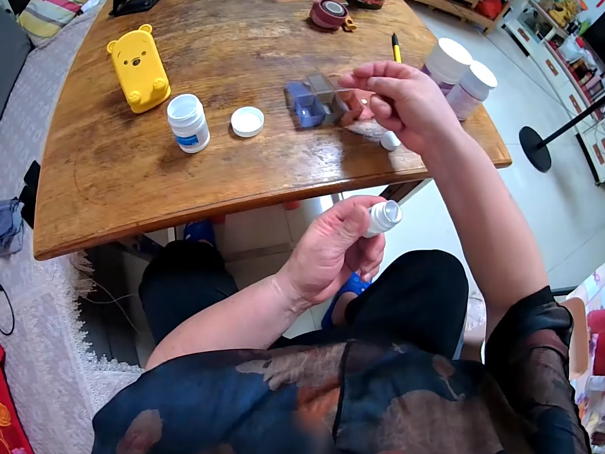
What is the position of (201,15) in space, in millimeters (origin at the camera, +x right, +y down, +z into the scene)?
(-198, -402, 394)

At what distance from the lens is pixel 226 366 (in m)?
0.228

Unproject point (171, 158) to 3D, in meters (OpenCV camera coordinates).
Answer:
(-0.160, -0.082, 0.307)

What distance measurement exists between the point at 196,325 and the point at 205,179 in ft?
0.569

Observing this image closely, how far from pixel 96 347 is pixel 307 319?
65.3 cm

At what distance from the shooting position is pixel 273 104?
1.125ft

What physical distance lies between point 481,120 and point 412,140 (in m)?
0.256

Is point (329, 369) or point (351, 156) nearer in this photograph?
point (329, 369)

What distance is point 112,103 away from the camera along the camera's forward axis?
315 mm

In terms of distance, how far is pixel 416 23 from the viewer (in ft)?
1.553

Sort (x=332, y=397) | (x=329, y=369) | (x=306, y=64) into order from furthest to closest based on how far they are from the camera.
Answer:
(x=306, y=64) > (x=329, y=369) > (x=332, y=397)

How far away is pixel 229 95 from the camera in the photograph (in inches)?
13.39

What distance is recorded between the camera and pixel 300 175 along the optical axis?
31.7 centimetres

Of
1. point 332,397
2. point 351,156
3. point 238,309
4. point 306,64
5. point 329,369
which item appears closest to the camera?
point 332,397

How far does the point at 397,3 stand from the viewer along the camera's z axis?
49.8cm

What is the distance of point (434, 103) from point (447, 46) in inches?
4.67

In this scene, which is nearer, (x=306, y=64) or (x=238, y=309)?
(x=238, y=309)

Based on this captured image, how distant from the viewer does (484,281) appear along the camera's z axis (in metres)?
0.274

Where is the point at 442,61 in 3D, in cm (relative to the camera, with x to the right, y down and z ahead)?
(16.7, -20.5, 26.7)

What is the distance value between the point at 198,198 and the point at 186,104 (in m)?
0.105

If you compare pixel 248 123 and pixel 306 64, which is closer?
pixel 248 123

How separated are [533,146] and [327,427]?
7.179ft

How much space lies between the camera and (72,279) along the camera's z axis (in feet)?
1.622
